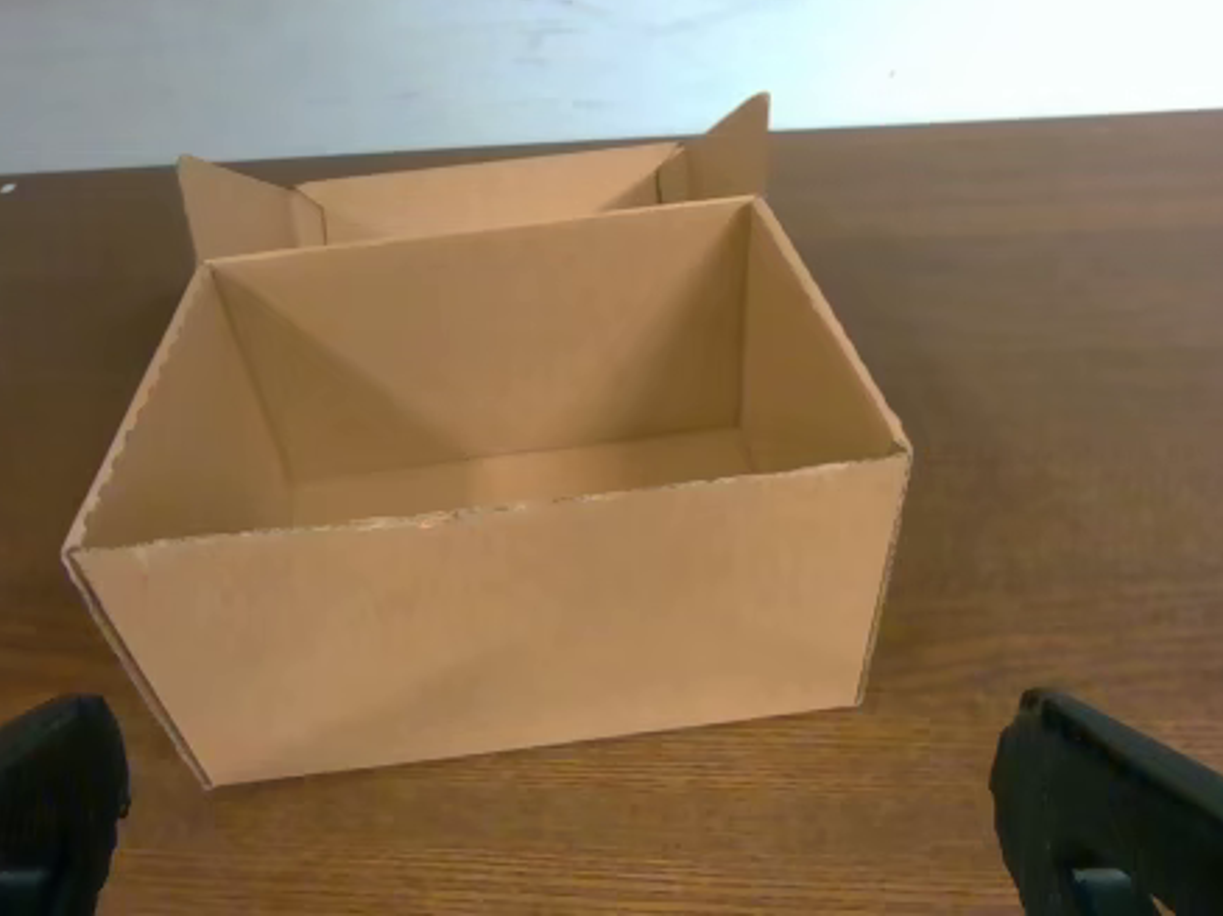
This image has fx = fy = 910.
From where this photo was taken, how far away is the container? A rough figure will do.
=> Around 230 millimetres.
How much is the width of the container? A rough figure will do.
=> Roughly 194 millimetres.
